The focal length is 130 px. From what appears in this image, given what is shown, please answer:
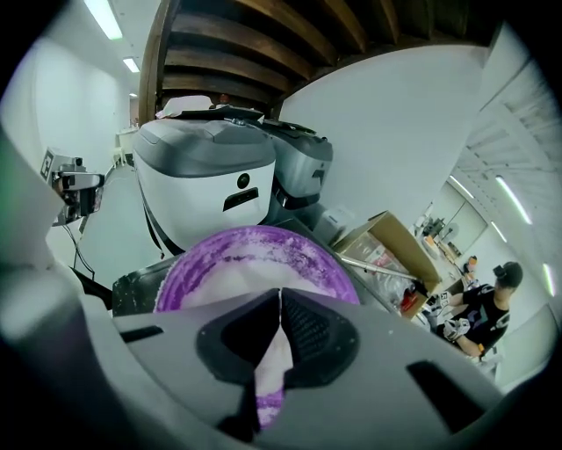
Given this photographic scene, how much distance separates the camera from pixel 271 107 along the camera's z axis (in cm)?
133.2

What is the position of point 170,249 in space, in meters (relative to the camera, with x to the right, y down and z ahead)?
(-0.416, 0.101, 0.415)

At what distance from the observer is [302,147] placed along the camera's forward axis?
72.0 cm

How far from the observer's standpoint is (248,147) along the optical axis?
0.360m

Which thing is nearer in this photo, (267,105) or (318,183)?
(318,183)

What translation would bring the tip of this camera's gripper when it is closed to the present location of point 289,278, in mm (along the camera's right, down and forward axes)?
(19, 22, 63)

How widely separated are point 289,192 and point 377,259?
684mm

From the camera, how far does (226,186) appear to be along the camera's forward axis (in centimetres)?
37.2

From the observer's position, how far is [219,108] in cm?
29.4

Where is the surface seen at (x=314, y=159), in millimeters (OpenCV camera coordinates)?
(223, -408, 793)

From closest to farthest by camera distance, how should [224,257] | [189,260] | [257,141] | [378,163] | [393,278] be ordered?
[189,260], [224,257], [257,141], [393,278], [378,163]

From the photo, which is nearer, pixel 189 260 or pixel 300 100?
pixel 189 260

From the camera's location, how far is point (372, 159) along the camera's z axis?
0.842 metres

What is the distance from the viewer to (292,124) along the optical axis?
0.799 m

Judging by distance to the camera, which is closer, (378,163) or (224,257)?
(224,257)

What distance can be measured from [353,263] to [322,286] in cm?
44.0

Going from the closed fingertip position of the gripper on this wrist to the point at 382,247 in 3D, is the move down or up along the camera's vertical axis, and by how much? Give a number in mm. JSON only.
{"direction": "down", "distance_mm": 91}

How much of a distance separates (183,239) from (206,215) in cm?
12.3

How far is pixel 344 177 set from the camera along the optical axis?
1.033 meters

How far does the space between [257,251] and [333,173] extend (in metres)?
1.162

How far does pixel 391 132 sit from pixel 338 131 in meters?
0.427

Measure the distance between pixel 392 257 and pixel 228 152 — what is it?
0.904 metres

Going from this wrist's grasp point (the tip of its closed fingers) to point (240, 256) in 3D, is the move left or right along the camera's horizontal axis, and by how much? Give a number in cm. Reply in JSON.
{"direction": "left", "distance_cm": 4.3}

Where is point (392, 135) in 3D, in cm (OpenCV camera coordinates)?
(80.5, -62.6, 67.9)

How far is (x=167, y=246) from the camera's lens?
1.354ft

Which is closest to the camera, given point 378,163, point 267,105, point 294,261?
point 294,261

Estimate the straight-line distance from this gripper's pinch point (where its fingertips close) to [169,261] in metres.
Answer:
0.255
